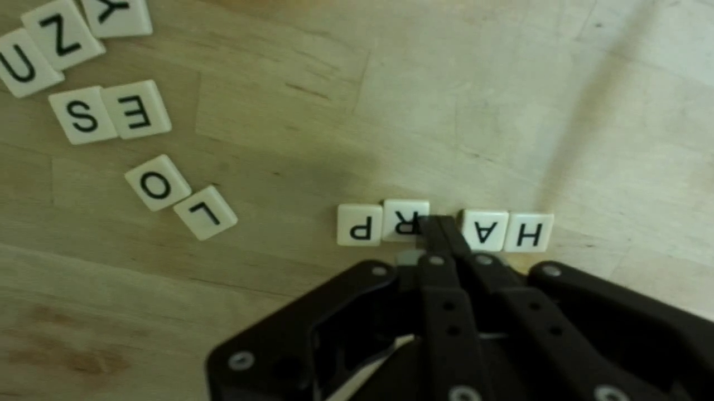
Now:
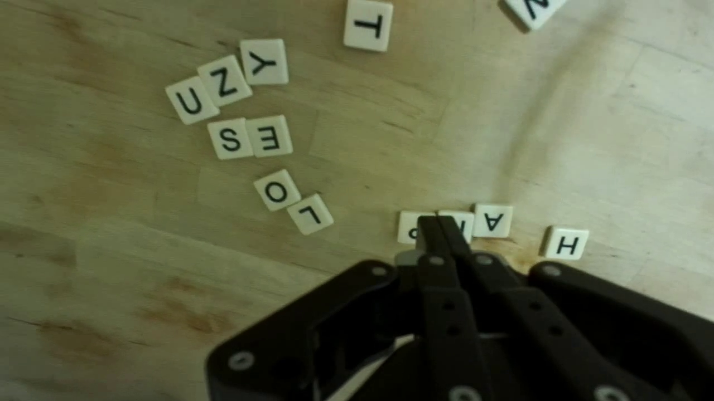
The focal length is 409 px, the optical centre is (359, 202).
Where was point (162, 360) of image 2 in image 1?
out of view
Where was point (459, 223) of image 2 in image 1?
[393, 213]
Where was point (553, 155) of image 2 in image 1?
[506, 121]
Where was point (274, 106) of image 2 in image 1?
[136, 67]
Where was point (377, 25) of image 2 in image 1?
out of view
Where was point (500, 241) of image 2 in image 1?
hidden
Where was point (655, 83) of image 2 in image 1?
[626, 21]
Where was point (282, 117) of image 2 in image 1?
[150, 82]
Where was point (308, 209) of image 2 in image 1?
[201, 207]
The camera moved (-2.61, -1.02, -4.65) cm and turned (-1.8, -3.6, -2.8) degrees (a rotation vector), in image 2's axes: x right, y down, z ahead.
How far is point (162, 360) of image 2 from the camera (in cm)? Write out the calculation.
In image 1: out of view, so can't triangulate
Depth ≈ 28.0 cm
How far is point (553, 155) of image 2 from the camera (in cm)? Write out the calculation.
In image 1: (506, 121)
Lens distortion: small
Corrected for the turn = (506, 121) rotated by (1.8, 3.6, 2.8) degrees = (541, 113)
Disparity in y = 113 − 155 = -42 px
Pixels from centre = 113 − 202 = -89 px
Depth = (focal length × move down − pixels from centre × move ahead) / disparity = (409 × (-1.02) − (-89) × (-4.65)) / (-42) = (-417.18 − 413.85) / (-42) = -831.03 / (-42) = 19.8 cm
